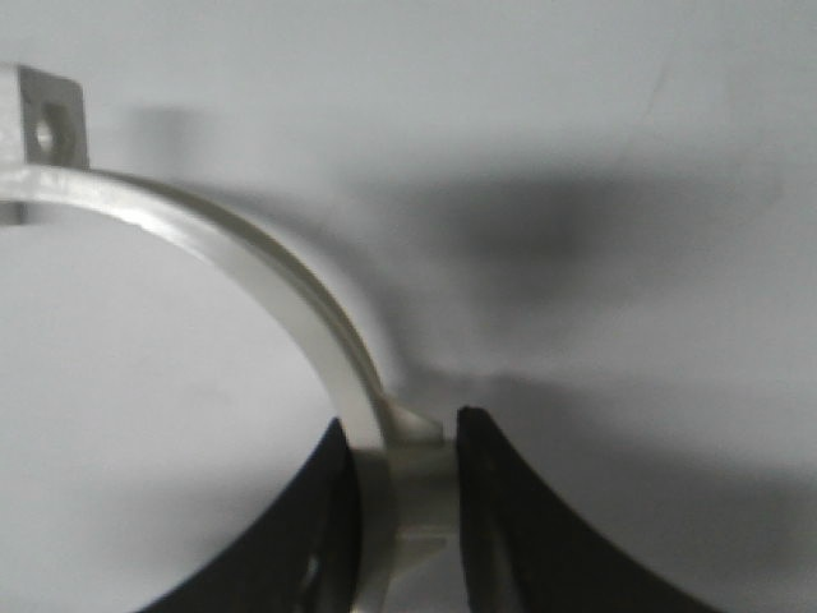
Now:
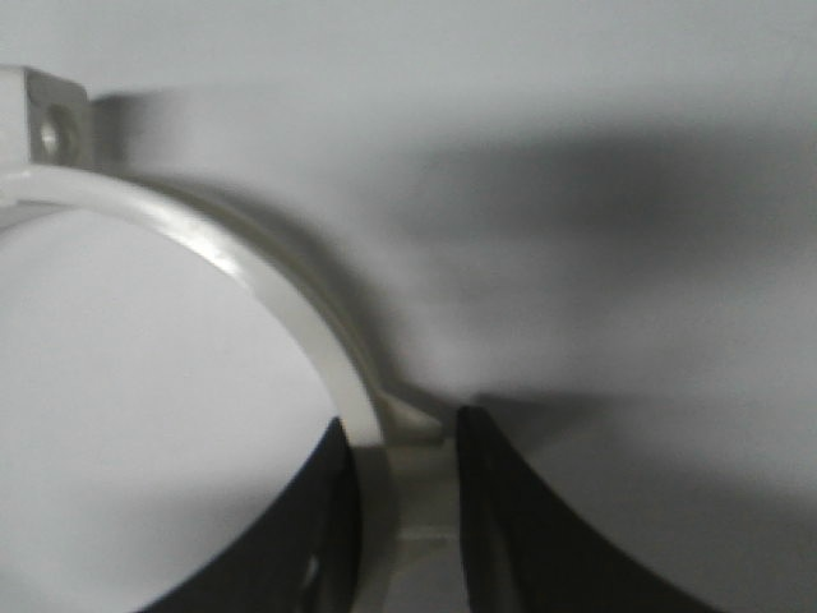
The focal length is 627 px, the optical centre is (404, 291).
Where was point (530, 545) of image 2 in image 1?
on the gripper
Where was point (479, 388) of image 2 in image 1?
hidden
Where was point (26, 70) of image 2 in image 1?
moved
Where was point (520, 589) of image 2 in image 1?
on the gripper
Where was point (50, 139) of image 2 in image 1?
moved
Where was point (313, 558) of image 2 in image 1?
on the gripper
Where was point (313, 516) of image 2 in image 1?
on the gripper
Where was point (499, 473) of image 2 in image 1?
on the gripper
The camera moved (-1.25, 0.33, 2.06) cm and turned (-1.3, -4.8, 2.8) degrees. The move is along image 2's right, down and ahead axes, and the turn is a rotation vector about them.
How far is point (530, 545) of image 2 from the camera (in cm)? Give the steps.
Match in image 1: it moves with the camera, so can't triangulate
Estimated depth ≈ 7.2 cm
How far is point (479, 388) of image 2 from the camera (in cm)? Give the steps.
Match in image 1: hidden, so can't triangulate
Estimated depth ≈ 13.0 cm
